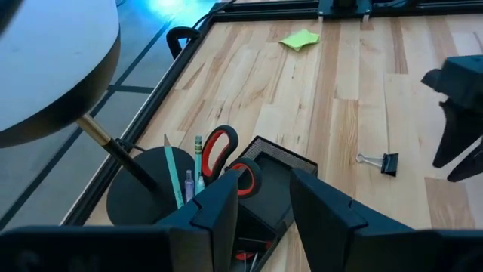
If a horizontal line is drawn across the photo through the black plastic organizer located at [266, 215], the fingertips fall above it.
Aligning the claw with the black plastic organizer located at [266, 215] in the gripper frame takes 2.1 centimeters right and 16.4 centimeters down.
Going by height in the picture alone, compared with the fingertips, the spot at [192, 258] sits lower.
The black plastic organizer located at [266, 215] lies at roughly 34.3 centimeters from the camera.
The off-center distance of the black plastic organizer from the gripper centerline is 2.1 centimeters right.
